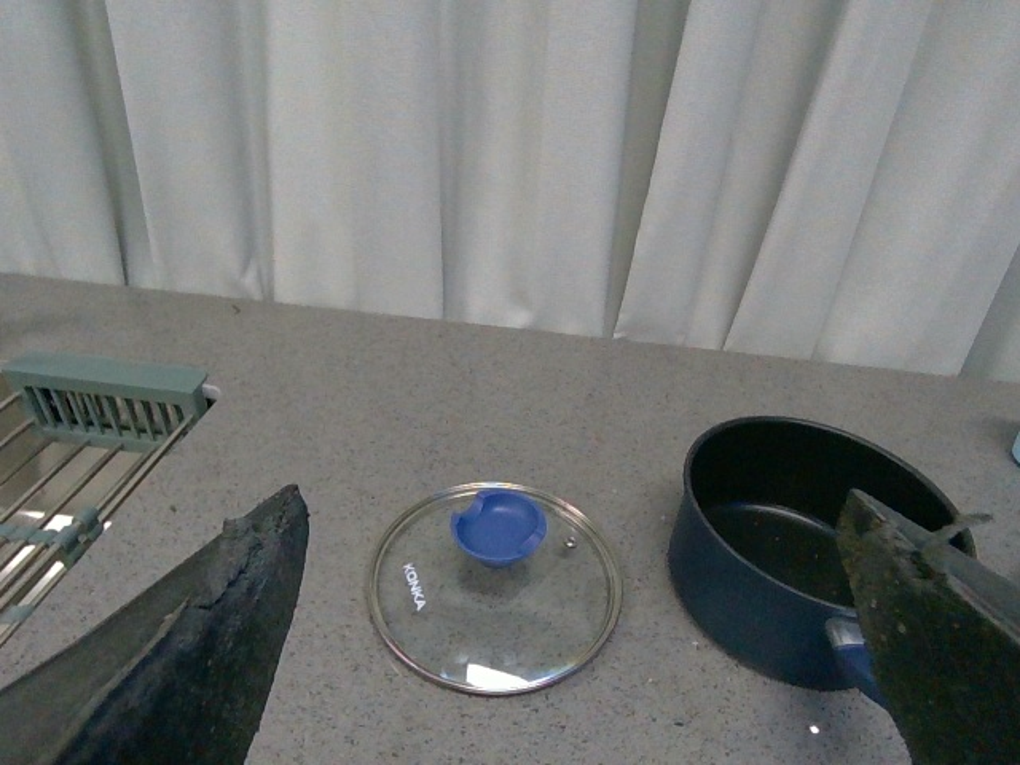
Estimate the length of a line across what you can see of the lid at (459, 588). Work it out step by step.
Real size ≈ 16.7 cm
Endpoints: (368, 588), (620, 588)
Apparent size = 620 - 368 = 252 px
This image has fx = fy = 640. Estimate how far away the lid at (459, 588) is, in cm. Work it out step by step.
Depth = focal length × real size / apparent size = 640 × 16.7 / 252 = 42.4 cm
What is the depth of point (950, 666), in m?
0.076
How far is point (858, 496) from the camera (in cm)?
9.4
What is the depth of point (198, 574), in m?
0.076
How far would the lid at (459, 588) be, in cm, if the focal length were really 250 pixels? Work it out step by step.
Depth = focal length × real size / apparent size = 250 × 16.7 / 252 = 16.6 cm
